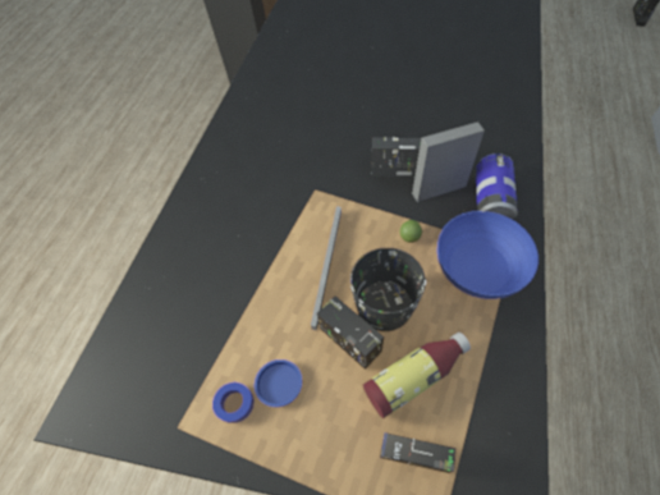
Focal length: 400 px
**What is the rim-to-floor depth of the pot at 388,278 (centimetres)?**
9

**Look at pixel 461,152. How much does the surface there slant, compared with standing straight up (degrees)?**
0

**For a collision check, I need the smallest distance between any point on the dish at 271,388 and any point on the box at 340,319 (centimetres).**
7

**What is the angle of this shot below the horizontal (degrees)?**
57

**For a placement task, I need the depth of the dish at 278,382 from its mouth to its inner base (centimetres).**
1

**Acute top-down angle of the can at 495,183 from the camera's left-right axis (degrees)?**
81

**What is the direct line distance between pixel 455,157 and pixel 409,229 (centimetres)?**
15

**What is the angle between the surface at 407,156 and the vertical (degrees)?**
0

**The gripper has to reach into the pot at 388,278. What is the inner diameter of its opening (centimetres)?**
10

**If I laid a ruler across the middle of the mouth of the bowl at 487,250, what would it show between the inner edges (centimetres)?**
16

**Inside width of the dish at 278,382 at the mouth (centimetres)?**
6

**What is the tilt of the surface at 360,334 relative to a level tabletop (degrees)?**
0

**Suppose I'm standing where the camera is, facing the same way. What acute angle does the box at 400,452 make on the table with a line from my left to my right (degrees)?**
14

